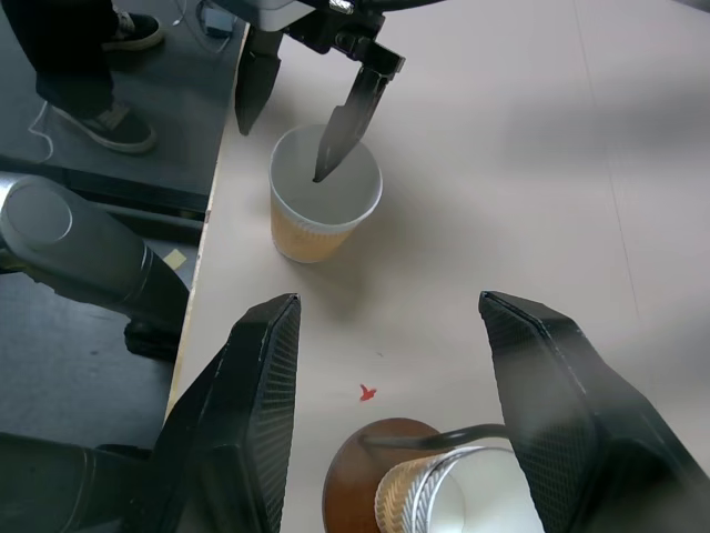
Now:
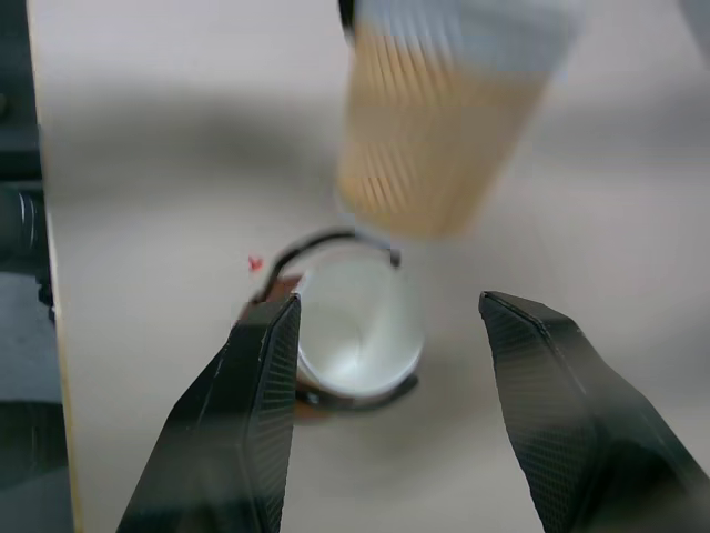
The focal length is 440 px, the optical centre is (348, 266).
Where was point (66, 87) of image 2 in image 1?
[233, 168]
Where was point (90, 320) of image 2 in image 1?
hidden
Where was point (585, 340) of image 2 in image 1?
on the gripper
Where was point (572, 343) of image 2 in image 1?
on the gripper
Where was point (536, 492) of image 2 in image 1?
on the gripper
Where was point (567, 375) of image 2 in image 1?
on the gripper
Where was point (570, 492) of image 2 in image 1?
on the gripper
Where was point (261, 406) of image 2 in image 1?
on the gripper
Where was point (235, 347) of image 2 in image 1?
on the gripper
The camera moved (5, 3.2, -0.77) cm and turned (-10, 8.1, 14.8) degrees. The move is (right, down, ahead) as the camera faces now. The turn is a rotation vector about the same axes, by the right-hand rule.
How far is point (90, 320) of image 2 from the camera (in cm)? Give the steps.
Same point in image 1: hidden, so can't triangulate
Depth by eye ≈ 29.7 cm
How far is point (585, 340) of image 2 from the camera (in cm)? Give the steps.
Same point in image 1: it moves with the camera, so can't triangulate
Depth by eye ≈ 7.4 cm
